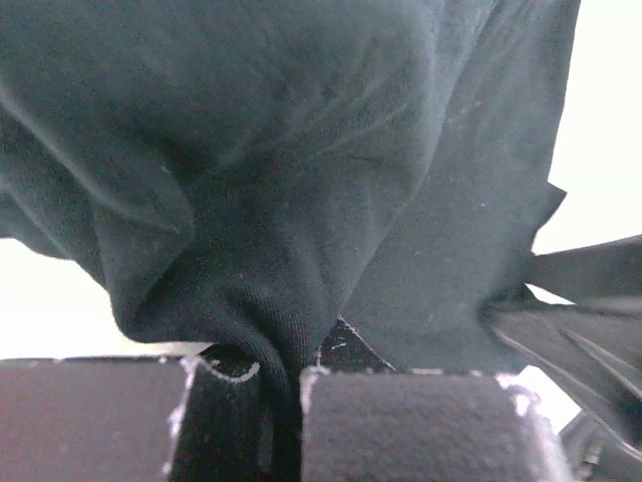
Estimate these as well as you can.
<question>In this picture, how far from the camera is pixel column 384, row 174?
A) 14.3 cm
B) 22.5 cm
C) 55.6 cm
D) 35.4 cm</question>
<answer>A)</answer>
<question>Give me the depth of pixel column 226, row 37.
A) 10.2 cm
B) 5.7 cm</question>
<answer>A)</answer>
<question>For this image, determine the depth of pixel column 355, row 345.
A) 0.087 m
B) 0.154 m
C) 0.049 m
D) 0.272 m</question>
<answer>A)</answer>
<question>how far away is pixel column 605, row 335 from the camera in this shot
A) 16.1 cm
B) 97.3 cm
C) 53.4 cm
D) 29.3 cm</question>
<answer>A)</answer>
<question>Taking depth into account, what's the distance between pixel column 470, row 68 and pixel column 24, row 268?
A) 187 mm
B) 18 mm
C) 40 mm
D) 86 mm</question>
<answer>A)</answer>
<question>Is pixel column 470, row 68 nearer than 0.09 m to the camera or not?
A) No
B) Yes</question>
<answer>A)</answer>
